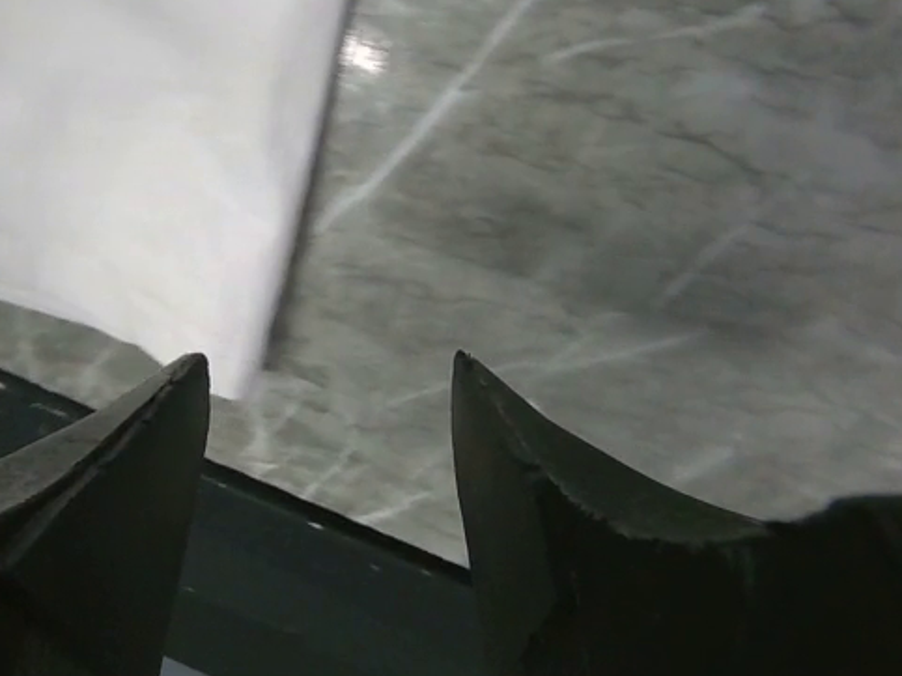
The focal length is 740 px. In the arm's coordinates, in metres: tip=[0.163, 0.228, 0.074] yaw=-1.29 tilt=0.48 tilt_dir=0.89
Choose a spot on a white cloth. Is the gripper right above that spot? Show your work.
White cloth: at (36, 60)
Going straight down, the gripper lands at: (403, 243)
Error right in the picture: about -0.108 m
Error up in the picture: about 0.045 m
Picture right, in the arm's axes = (cos(yaw), sin(yaw)) = (cos(-1.29), sin(-1.29)) = (0.277, -0.961)
Picture up, in the arm's axes = (-sin(yaw), cos(yaw)) = (0.961, 0.277)
Move = error right * picture right + error up * picture up = -0.108 * (0.277, -0.961) + 0.045 * (0.961, 0.277) = (0.013, 0.116) m
Goal = tip + move = (0.163, 0.228) + (0.013, 0.116) = (0.176, 0.344) m
Length of the move = sqrt(0.013^2 + 0.116^2) = 0.117 m
Lined up (within 0.02 m)? 0.117 >= 0.02, so no
